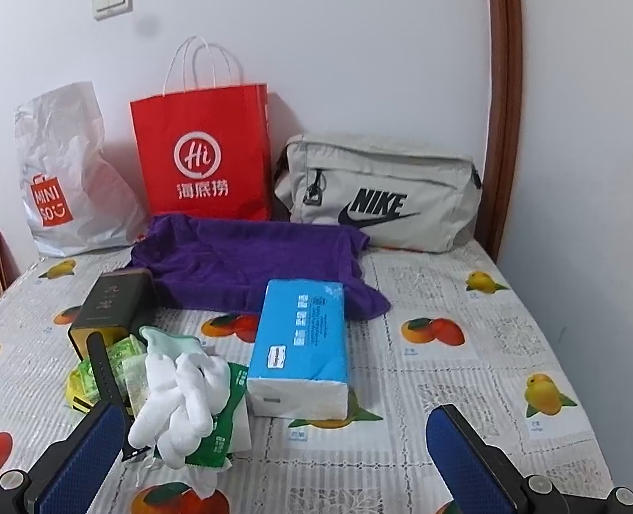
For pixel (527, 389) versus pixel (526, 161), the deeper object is pixel (526, 161).
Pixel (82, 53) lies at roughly 0.56 m from the camera.
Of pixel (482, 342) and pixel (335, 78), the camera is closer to pixel (482, 342).
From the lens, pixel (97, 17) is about 0.53 m away.
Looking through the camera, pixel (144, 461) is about 0.25 m away.
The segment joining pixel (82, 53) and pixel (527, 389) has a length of 0.97 m.
